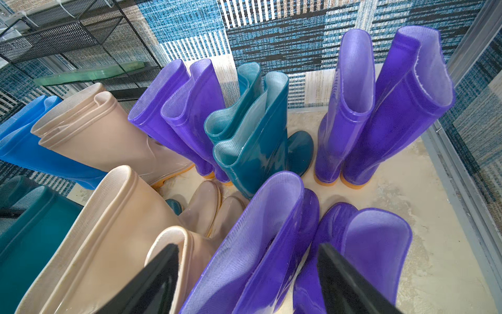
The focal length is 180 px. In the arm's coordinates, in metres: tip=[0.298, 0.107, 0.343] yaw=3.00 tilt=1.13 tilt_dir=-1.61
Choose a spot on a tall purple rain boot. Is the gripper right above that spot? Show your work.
Tall purple rain boot: pixel (353, 92)
Spot straight below the gripper: (285, 290)
Gap right in the image ~ 0.126 m
Gap up in the image ~ 0.186 m
Image right, in the arm's axes = (cos(yaw), sin(yaw)) = (cos(3.00), sin(3.00)) = (-0.990, 0.141)
Image up, in the arm's axes = (-sin(yaw), cos(yaw)) = (-0.141, -0.990)
Move = gap right * image right + gap up * image up = 0.126 * (-0.990, 0.141) + 0.186 * (-0.141, -0.990) = (-0.151, -0.166) m
Target = tip + move = (0.298, 0.107) + (-0.151, -0.166) = (0.147, -0.059) m
Distance to move = sqrt((-0.151)**2 + (-0.166)**2) = 0.224 m
Lined up (within 0.02 m)? 0.224 >= 0.02, so no
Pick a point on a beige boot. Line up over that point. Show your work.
Beige boot: pixel (96, 138)
Spot straight below the gripper: (285, 290)
Gap right in the image ~ -0.352 m
Gap up in the image ~ 0.234 m
Image right, in the arm's axes = (cos(yaw), sin(yaw)) = (cos(3.00), sin(3.00)) = (-0.990, 0.141)
Image up, in the arm's axes = (-sin(yaw), cos(yaw)) = (-0.141, -0.990)
Move = gap right * image right + gap up * image up = -0.352 * (-0.990, 0.141) + 0.234 * (-0.141, -0.990) = (0.315, -0.281) m
Target = tip + move = (0.298, 0.107) + (0.315, -0.281) = (0.613, -0.174) m
Distance to move = sqrt(0.315**2 + (-0.281)**2) = 0.422 m
Lined up already (within 0.02 m)? 0.422 >= 0.02, so no
